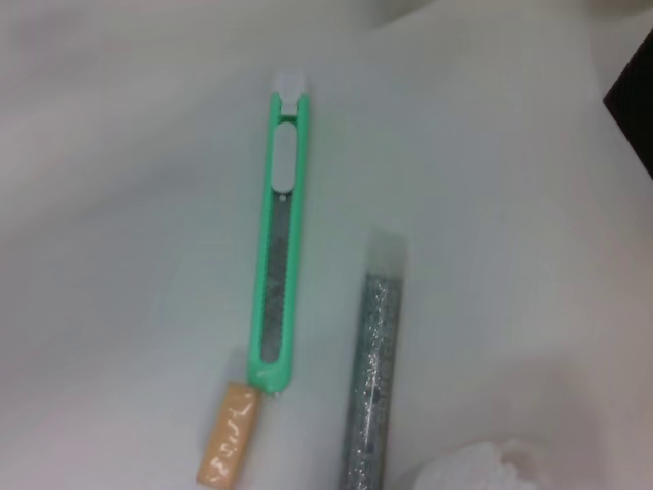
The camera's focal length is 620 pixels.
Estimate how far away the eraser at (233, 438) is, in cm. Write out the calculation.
Real size ≈ 1.2 cm
Edges: (213, 431), (247, 443)
Apparent size = √((247 - 213)² + (443 - 431)²) = 36 px
Depth = focal length × real size / apparent size = 620 × 1.2 / 36 = 20.7 cm
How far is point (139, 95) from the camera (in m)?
0.258
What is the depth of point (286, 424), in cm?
21.2
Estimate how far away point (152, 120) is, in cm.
25.4
